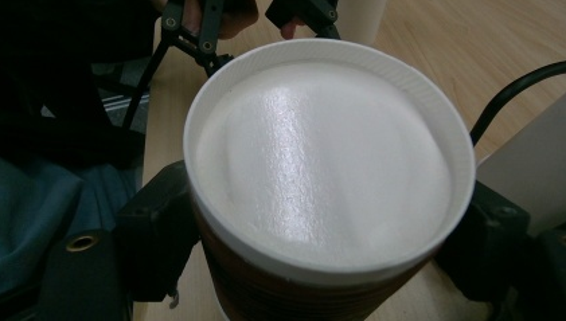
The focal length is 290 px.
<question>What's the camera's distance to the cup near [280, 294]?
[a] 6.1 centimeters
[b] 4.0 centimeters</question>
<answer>a</answer>
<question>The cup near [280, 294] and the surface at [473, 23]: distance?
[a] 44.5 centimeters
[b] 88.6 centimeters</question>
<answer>a</answer>
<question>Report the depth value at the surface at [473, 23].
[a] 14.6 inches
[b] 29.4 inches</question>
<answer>a</answer>
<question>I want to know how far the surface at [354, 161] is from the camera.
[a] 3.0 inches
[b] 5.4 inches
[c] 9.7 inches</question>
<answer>a</answer>
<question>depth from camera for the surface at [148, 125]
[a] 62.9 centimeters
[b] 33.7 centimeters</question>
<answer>b</answer>
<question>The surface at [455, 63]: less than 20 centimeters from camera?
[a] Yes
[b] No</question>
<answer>b</answer>
